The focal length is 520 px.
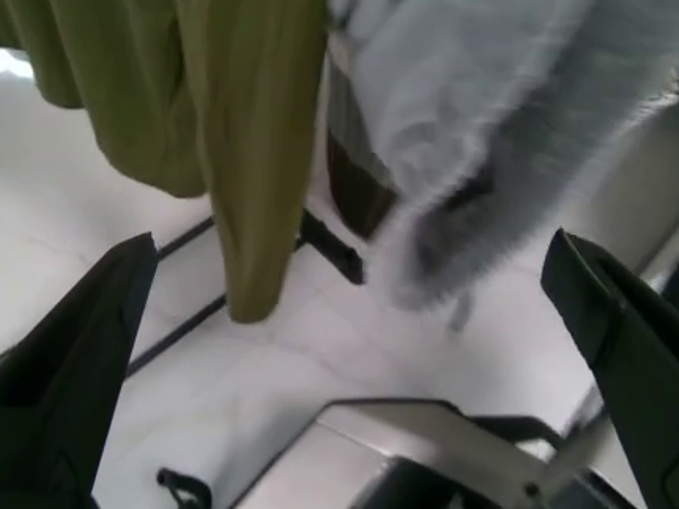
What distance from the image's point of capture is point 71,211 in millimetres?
937

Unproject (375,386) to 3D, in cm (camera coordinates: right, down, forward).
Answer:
(6.1, 22.4, 87.5)

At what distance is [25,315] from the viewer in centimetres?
82.3

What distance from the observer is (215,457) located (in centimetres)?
77.4

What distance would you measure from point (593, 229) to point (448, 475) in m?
0.787

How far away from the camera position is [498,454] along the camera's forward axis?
596 mm

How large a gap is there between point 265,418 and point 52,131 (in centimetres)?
72.5

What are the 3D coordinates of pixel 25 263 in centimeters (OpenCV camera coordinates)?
(-55.1, 1.6, 86.8)

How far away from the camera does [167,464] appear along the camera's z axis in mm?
756

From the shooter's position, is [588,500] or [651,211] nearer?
[588,500]

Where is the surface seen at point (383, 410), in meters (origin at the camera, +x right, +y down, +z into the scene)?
(0.051, 0.182, 0.603)

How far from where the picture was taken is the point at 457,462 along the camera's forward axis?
58.5 centimetres

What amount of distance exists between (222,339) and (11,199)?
487mm

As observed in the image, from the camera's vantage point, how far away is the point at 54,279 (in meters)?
0.865

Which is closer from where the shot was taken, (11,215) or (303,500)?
(303,500)

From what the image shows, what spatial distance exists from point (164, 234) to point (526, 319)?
2.322ft

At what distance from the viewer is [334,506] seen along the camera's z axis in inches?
21.70

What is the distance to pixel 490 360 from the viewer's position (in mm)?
945

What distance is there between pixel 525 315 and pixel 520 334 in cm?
4.3

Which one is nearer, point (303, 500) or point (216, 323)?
point (303, 500)

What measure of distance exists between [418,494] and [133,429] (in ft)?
1.453

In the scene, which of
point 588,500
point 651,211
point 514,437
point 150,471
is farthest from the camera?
point 651,211

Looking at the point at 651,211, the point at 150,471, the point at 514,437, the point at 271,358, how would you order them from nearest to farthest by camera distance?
the point at 514,437
the point at 150,471
the point at 271,358
the point at 651,211
